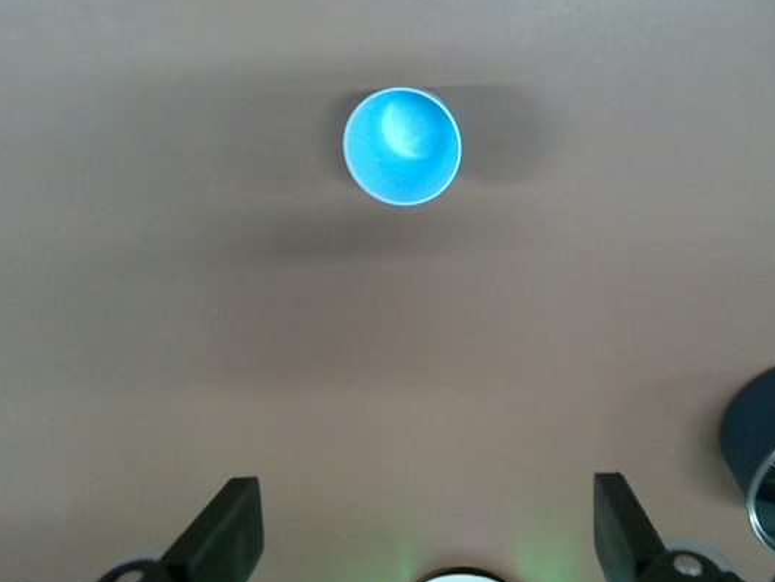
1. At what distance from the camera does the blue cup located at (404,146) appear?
45.1 centimetres.
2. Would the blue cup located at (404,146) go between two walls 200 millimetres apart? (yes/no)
Yes.
